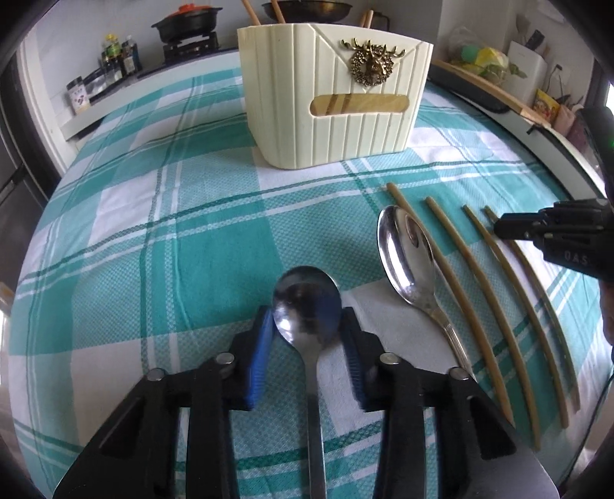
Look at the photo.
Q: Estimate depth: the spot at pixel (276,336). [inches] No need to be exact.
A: 5 inches
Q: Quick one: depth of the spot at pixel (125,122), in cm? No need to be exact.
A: 32 centimeters
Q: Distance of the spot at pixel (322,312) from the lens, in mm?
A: 118 millimeters
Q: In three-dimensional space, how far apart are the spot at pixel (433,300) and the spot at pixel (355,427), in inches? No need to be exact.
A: 3 inches
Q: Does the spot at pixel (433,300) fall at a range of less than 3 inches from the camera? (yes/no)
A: No
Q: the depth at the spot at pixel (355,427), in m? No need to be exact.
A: 0.09 meters
